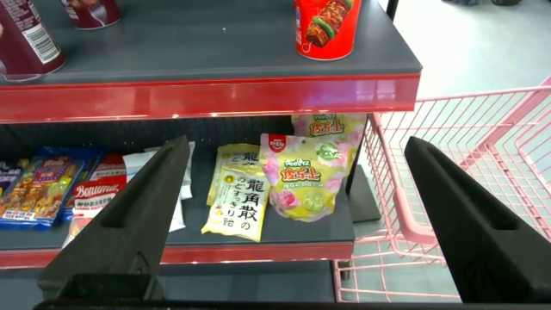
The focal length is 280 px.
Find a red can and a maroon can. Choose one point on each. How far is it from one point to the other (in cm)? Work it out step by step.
Red can: at (325, 17), depth ≈ 27.7 cm
Maroon can: at (95, 14), depth ≈ 38.0 cm
Difference in the image plane ≈ 29.8 cm
Depth difference = 38.0 - 27.7 = 10.3 cm
Total distance = √(difference in the image plane² + depth difference²) = √(29.8² + 10.3²) = 31.5 cm
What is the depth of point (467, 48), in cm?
216.0
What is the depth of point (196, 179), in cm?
72.6
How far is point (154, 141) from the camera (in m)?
0.781
